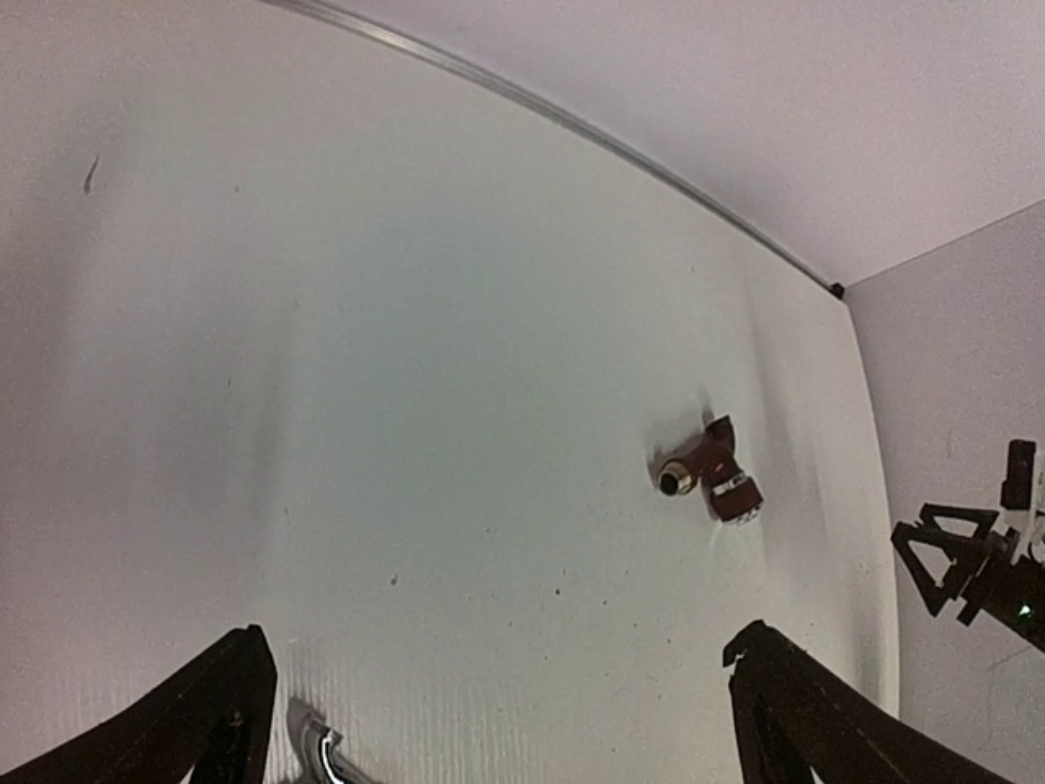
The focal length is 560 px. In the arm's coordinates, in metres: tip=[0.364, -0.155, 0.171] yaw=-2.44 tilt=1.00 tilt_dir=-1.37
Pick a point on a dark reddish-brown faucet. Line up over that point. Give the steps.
Dark reddish-brown faucet: at (709, 464)
Spot straight below the gripper: (279, 613)
Error right in the image ≈ 0.293 m
Error up in the image ≈ 0.106 m
Image right, in the arm's axes = (cos(yaw), sin(yaw)) = (cos(-2.44), sin(-2.44)) = (-0.764, -0.645)
Image up, in the arm's axes = (-sin(yaw), cos(yaw)) = (0.645, -0.764)
Move = error right * image right + error up * image up = 0.293 * (-0.764, -0.645) + 0.106 * (0.645, -0.764) = (-0.155, -0.270) m
New position = tip + move = (0.364, -0.155) + (-0.155, -0.270) = (0.209, -0.425) m
Length of the move = sqrt((-0.155)^2 + (-0.270)^2) = 0.311 m
Already lined up (within 0.02 m)? 0.311 >= 0.02, so no
